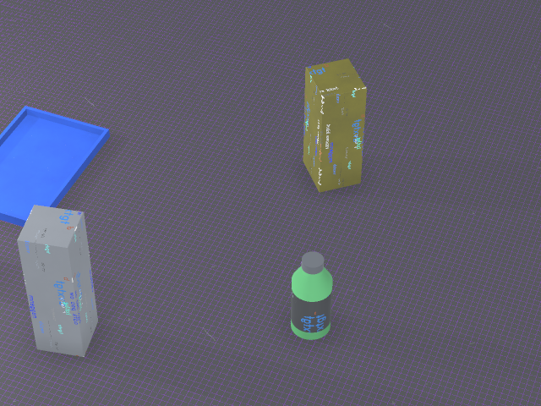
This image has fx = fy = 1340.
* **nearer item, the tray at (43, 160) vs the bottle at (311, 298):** bottle
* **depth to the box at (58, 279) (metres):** 1.7
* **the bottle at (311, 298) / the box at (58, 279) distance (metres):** 0.3
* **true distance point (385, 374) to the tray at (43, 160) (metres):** 0.7
